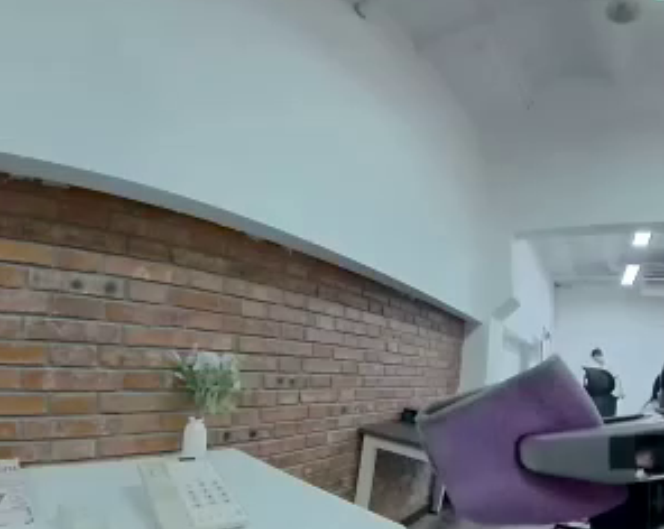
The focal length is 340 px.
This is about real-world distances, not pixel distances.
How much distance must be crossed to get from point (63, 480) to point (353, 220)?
1238 millimetres

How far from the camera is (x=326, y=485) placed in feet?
4.07

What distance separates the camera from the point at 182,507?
16.37 inches

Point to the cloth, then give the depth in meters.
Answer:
(510, 438), 0.213 meters

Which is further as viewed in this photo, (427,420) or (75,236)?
(75,236)

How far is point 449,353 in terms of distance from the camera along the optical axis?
2.41 m

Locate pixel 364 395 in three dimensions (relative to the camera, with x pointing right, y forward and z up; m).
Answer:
(0.170, 1.513, -0.591)

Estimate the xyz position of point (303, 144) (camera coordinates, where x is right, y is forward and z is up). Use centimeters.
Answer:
(-8.3, 119.0, 40.6)

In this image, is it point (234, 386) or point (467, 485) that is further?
point (234, 386)

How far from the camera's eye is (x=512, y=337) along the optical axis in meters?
3.21

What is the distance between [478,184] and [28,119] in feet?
9.64

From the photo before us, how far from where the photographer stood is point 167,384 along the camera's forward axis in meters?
0.79

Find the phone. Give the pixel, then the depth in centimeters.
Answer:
(185, 500), 43.4 centimeters

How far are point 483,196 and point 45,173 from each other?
3.01m

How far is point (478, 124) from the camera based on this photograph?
3270 mm

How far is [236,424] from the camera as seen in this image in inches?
37.21

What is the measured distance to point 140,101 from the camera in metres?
0.74

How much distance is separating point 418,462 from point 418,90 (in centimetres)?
228.0

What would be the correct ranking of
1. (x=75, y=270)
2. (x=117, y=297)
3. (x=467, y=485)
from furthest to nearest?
(x=117, y=297) > (x=75, y=270) > (x=467, y=485)
